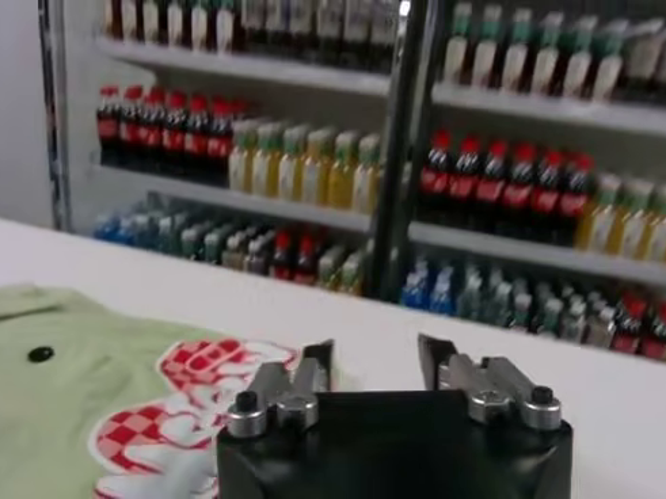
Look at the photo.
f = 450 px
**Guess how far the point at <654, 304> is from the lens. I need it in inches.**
45.1 inches

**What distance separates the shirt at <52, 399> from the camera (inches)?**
11.9 inches

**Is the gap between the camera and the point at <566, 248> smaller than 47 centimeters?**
no

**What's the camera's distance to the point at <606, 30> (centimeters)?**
103.3 centimeters

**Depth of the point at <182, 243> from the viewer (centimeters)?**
139.8 centimeters

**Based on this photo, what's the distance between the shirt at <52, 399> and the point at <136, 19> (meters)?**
1.314 meters

